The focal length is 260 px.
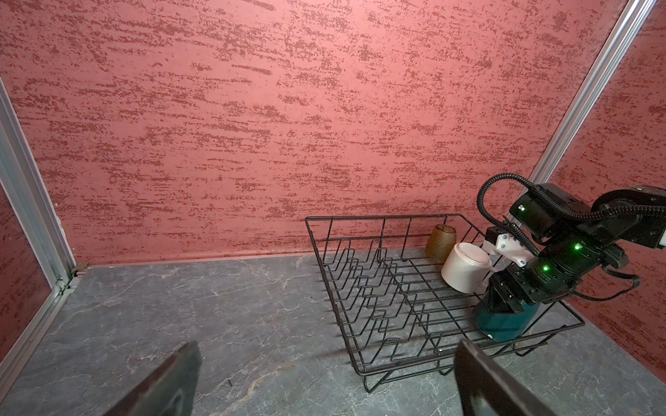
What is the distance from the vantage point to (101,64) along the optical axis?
0.38 m

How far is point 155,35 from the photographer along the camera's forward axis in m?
0.38

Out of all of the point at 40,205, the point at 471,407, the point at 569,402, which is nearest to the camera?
the point at 471,407

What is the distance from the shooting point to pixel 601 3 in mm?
585

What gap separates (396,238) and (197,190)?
52.3 cm

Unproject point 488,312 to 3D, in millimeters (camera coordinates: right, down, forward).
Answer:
(299, 188, 503)

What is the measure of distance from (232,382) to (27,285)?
0.41 meters

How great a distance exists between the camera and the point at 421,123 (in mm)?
591

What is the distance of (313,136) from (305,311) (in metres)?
0.34

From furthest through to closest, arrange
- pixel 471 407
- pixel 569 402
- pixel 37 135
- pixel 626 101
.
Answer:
pixel 626 101 > pixel 569 402 > pixel 37 135 > pixel 471 407

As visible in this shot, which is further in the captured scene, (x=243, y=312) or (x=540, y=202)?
(x=243, y=312)

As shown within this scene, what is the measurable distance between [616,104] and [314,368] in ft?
2.98

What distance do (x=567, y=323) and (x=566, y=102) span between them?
529mm

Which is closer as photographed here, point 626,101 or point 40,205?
point 40,205

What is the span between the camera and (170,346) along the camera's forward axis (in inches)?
16.18

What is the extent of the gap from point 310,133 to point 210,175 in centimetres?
21.6

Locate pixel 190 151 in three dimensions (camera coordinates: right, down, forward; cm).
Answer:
(-27.0, -10.0, 47.9)

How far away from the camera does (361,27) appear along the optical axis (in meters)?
0.46

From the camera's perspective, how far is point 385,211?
694 mm

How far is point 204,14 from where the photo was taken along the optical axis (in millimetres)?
387

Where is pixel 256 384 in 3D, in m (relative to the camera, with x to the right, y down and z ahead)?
(-0.118, 0.255, 0.393)

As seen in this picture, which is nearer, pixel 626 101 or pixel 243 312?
pixel 243 312

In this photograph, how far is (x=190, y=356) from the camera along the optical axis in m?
0.09
